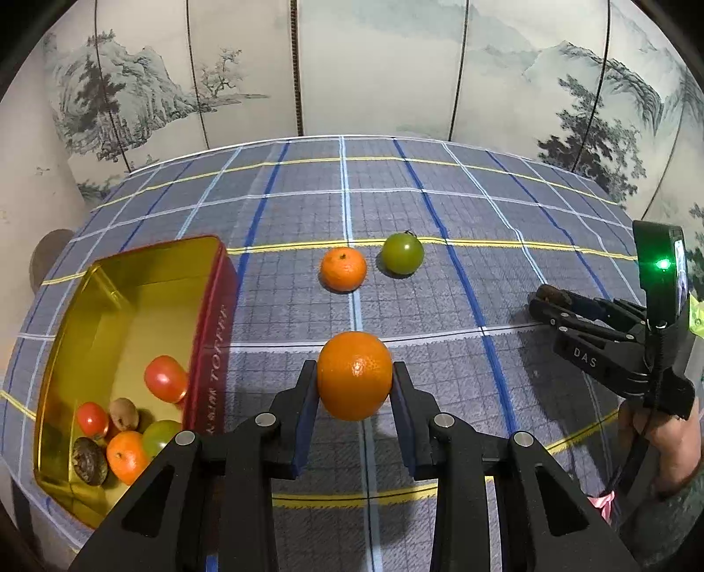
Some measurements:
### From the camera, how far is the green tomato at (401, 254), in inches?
It's roughly 8.5 in from the lens.

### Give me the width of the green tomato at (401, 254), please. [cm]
It's about 3.6 cm across.

